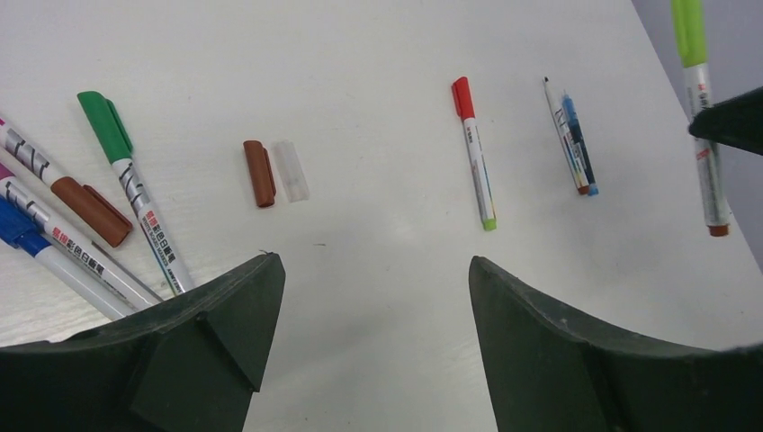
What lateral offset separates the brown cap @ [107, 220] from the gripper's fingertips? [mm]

Left 137 mm.

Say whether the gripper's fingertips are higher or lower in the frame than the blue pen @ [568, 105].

Lower.

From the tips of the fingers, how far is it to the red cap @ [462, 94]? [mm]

243 mm.

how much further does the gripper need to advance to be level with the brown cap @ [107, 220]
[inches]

1.6 in.

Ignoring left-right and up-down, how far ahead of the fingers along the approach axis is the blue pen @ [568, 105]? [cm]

28.4 cm.

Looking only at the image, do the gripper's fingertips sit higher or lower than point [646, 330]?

Higher.

